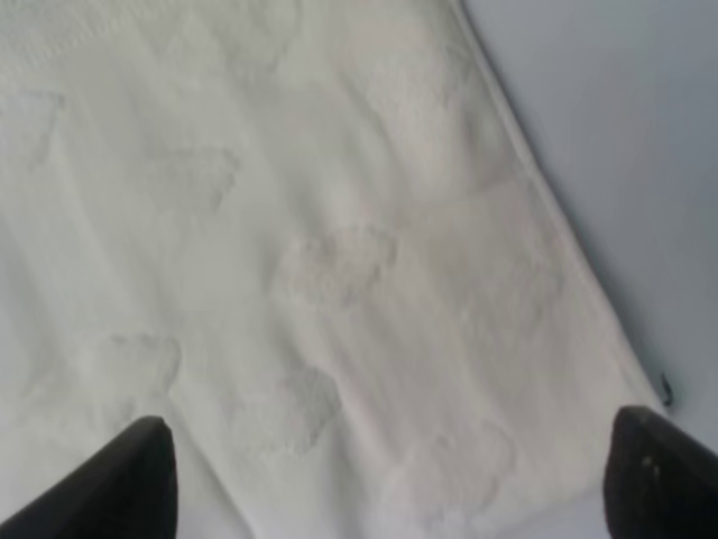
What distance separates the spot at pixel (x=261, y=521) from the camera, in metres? roughly 0.241 m
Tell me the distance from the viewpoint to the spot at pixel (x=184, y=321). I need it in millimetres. roughly 241 mm
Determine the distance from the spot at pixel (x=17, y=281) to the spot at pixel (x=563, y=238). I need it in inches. roughly 7.7 in
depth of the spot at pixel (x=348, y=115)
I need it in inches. roughly 9.8 in
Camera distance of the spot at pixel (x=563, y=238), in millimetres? roughly 257 mm
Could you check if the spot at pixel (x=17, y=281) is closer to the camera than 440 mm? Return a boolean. true
